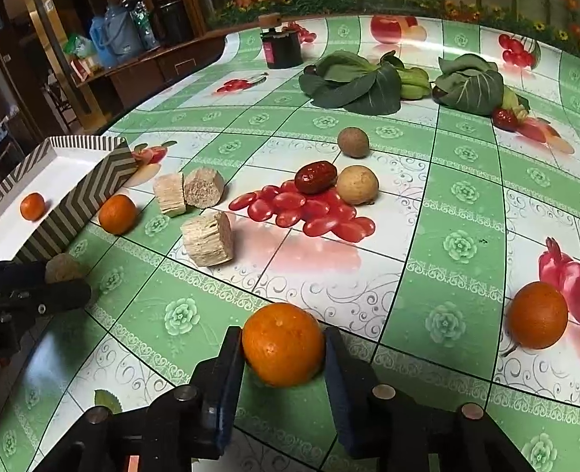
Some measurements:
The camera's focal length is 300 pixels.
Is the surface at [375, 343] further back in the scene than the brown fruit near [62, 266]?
no
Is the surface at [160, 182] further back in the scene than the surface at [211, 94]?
no
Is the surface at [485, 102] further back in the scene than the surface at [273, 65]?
no
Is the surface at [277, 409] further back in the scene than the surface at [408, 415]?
yes
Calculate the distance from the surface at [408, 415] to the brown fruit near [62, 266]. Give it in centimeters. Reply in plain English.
The real-world distance between the surface at [408, 415] and the brown fruit near [62, 266] is approximately 21.4 cm.
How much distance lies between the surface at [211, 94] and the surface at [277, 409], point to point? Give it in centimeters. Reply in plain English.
The vector from the surface at [211, 94] to the surface at [277, 409] has a length of 39.1 cm.
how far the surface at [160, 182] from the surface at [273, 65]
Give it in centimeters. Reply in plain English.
The distance of the surface at [160, 182] from the surface at [273, 65] is about 31.4 cm.
